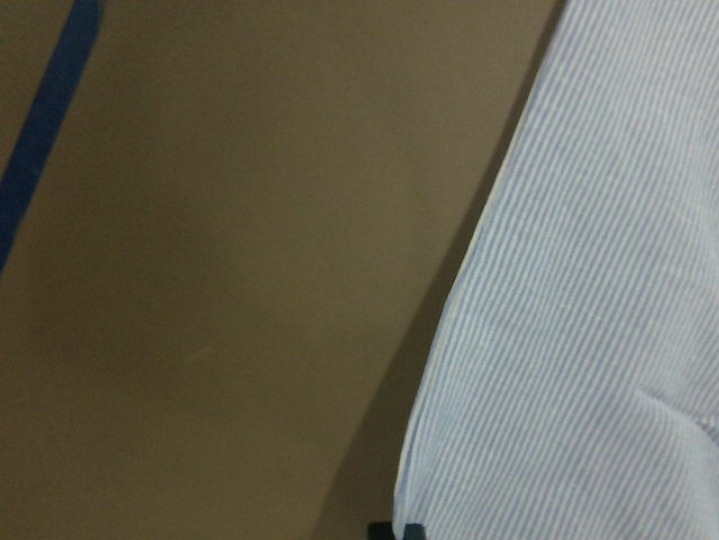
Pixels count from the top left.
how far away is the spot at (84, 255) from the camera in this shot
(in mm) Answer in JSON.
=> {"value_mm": 156}
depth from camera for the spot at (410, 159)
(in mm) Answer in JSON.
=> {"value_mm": 167}
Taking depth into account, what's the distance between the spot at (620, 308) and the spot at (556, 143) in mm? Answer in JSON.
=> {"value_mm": 59}
